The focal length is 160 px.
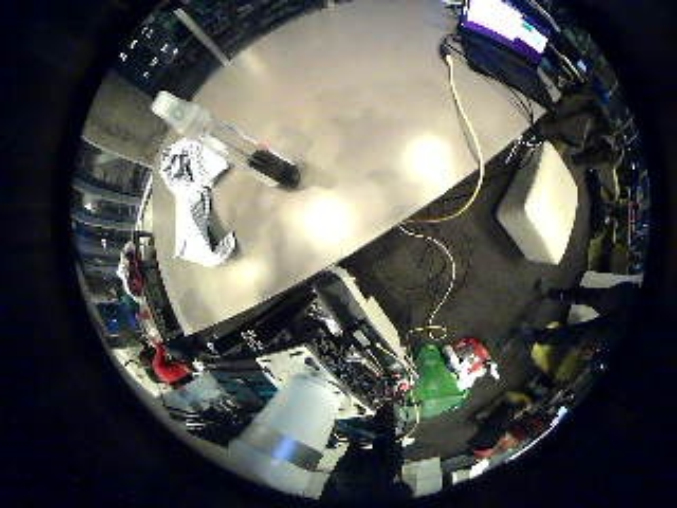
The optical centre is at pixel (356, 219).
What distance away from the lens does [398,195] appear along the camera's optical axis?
25.1cm

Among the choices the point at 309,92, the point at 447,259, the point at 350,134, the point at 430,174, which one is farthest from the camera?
the point at 447,259

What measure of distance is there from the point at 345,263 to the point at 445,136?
80.1cm

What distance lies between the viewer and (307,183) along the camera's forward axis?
0.274 m

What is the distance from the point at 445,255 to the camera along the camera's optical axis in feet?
2.751

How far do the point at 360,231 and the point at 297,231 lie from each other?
0.111m

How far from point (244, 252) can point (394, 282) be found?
79.0cm

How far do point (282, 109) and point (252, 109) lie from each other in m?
0.109

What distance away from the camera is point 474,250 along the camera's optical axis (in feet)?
2.683

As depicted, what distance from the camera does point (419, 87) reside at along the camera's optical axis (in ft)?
0.888

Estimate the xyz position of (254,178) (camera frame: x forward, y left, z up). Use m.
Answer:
(0.290, 0.219, 0.068)

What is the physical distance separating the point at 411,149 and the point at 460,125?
118mm

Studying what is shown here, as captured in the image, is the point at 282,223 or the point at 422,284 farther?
the point at 422,284

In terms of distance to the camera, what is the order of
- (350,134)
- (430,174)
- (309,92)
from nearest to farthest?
(430,174) → (350,134) → (309,92)

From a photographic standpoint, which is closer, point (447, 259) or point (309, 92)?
point (309, 92)

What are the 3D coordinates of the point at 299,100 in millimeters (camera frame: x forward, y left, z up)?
(303, 139, 252)

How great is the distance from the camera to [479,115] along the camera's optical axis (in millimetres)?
249

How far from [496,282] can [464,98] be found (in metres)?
1.092

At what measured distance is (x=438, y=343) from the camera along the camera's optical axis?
2.561 ft

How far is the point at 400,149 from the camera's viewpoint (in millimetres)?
260

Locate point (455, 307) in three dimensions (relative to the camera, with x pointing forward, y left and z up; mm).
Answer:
(796, -588, -593)

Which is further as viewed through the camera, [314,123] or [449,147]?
[314,123]

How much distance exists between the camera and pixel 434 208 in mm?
874
